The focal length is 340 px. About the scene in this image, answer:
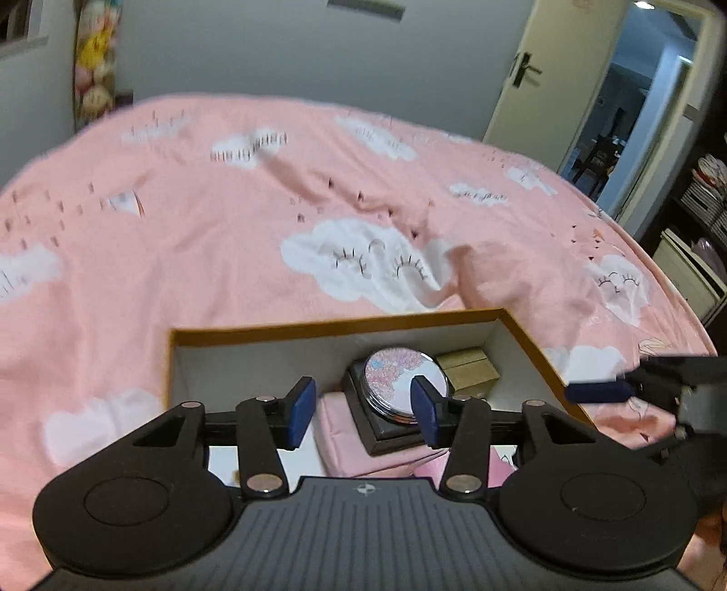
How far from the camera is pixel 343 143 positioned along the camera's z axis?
685 millimetres

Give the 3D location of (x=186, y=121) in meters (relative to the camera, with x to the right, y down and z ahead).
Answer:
(-0.424, -0.425, 0.630)

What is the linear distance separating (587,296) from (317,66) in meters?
1.811

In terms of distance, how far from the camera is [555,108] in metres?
1.758

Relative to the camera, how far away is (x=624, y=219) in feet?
5.372

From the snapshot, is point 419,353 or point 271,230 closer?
point 419,353

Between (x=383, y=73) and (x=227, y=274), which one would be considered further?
(x=383, y=73)

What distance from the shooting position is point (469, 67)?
1.614 metres

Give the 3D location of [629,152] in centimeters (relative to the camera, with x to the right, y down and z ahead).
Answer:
(255.0, -145.9, 229.0)

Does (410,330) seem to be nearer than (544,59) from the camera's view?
Yes

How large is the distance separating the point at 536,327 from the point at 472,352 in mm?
100

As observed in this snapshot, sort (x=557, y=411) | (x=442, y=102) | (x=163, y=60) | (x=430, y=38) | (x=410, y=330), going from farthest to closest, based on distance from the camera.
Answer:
(x=442, y=102), (x=430, y=38), (x=163, y=60), (x=410, y=330), (x=557, y=411)

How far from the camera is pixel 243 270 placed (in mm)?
365

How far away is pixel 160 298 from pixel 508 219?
67.4 centimetres

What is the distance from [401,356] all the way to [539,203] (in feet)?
2.505

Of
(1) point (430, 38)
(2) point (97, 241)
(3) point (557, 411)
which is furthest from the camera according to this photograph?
(1) point (430, 38)

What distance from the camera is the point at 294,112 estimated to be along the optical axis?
0.720 m

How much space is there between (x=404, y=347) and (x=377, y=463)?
0.330 ft

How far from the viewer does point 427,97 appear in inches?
69.06

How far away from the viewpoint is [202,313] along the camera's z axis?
0.311 metres

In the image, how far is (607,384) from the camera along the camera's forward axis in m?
0.186

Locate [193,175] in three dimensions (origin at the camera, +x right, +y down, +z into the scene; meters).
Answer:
(-0.296, -0.217, 0.496)

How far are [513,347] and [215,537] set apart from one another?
0.307 m
